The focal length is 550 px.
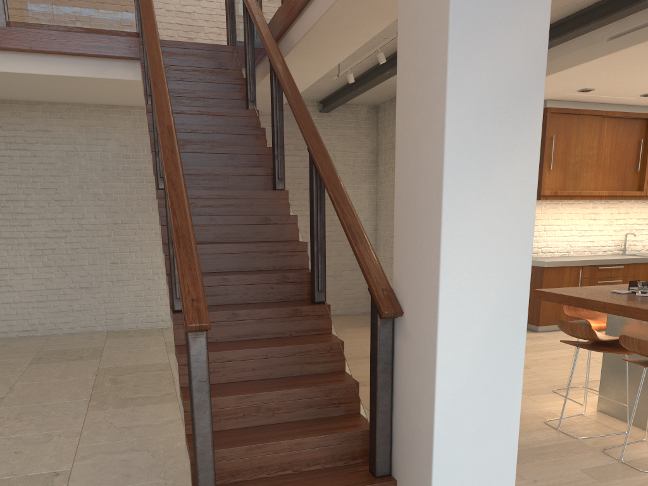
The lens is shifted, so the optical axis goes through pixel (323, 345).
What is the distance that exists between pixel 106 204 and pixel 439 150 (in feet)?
19.7

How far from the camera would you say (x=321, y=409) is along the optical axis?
315cm

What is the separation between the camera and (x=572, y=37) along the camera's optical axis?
456cm

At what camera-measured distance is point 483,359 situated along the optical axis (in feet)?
7.88

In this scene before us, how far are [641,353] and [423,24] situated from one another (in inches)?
87.1

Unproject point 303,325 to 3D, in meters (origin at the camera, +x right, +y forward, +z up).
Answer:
(-0.13, 3.54, 0.13)

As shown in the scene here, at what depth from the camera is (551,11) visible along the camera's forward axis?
437cm

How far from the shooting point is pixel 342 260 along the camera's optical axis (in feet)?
10.3

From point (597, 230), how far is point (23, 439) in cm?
744

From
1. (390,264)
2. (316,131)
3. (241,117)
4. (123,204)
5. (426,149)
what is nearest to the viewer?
(426,149)

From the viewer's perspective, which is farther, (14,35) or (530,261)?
(14,35)

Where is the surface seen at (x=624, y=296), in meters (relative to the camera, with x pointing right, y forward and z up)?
(2.08, 3.82, 0.34)

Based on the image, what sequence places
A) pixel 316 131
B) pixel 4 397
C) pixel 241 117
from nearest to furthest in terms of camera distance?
pixel 316 131 → pixel 4 397 → pixel 241 117

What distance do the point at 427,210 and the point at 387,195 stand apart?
5796mm

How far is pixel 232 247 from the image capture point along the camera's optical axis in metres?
3.79

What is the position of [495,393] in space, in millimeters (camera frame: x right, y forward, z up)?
(767, 2463, -212)

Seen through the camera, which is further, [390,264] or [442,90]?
[390,264]

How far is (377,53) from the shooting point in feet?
17.8

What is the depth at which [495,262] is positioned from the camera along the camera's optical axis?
2.32 metres

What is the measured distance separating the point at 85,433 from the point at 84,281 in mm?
3901

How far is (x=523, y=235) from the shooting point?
2.33 m

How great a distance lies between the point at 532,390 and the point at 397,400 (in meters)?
2.49

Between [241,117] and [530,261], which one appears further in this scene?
[241,117]
